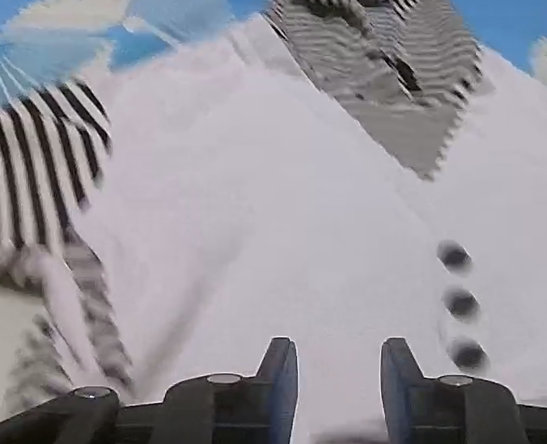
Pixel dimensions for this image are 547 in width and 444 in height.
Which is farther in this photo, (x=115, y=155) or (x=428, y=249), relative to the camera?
(x=115, y=155)

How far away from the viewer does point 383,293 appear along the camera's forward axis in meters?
0.353

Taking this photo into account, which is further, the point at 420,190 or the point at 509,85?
the point at 509,85

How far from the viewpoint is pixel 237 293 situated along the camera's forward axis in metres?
0.358

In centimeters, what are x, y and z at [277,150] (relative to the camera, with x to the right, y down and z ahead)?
(0.2, -5.5, 45.6)

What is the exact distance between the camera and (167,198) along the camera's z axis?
420 mm

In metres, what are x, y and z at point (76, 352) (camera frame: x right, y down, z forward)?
(-0.114, 0.074, 0.325)

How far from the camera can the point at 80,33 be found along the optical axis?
1.928ft

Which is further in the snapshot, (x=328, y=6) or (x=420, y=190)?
(x=328, y=6)

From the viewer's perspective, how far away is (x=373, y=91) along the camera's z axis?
508mm

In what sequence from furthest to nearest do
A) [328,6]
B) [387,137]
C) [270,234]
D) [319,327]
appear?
[328,6] → [387,137] → [270,234] → [319,327]

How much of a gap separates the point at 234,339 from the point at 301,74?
0.276 meters

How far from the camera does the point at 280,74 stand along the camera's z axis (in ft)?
1.702

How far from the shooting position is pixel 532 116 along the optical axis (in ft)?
1.577

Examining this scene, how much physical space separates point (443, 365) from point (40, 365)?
0.744 feet

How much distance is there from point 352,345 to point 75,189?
0.752 feet

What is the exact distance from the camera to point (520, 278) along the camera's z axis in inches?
14.05

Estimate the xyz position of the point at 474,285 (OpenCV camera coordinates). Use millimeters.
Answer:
(123, 40, 355)

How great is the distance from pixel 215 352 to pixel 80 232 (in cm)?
13.5

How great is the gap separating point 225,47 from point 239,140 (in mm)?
129

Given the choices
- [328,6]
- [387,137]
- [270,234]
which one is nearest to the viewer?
[270,234]

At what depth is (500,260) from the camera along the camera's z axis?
0.369m

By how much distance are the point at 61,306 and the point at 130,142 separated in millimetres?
161
